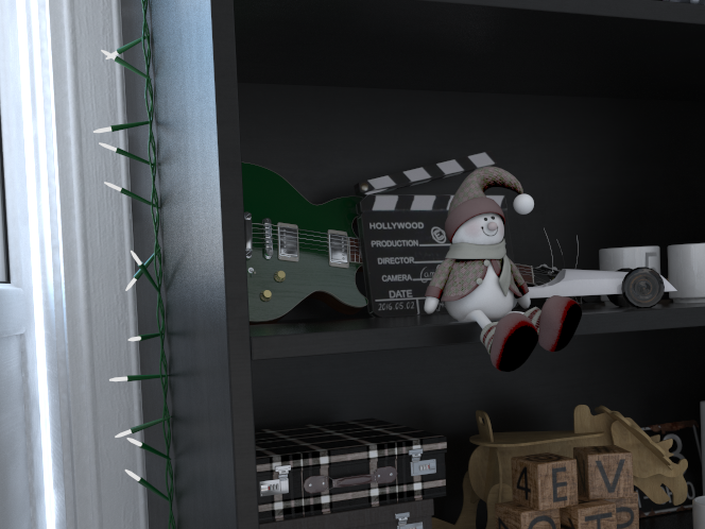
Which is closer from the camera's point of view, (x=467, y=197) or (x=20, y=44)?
(x=467, y=197)

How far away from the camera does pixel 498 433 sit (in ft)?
3.88

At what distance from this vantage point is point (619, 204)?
4.41 ft

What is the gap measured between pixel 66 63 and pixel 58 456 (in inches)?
17.9

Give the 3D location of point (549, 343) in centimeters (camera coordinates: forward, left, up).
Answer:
(84, -17, -7)

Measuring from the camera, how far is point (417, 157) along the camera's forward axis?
3.98 feet

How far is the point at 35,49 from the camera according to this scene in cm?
110

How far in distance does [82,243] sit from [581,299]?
0.64 m

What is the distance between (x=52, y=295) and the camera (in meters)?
1.07

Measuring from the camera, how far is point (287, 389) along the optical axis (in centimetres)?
113

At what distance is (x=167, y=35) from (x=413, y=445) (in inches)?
18.1

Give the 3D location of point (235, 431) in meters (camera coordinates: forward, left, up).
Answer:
(0.75, 0.09, -0.13)

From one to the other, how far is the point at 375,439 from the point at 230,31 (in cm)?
43

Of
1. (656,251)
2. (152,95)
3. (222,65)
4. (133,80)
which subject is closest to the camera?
(222,65)

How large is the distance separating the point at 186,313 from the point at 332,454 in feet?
0.64

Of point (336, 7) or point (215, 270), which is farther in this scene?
point (336, 7)

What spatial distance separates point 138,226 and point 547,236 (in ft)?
1.85

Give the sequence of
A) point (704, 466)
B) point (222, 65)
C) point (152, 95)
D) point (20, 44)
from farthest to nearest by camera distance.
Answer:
point (704, 466) → point (20, 44) → point (152, 95) → point (222, 65)

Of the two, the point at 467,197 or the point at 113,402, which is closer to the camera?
the point at 467,197

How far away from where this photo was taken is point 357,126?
1.18m

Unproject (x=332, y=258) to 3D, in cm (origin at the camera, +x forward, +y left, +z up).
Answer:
(108, 2, 1)

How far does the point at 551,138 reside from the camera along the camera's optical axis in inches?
51.2

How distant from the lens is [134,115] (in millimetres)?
1024
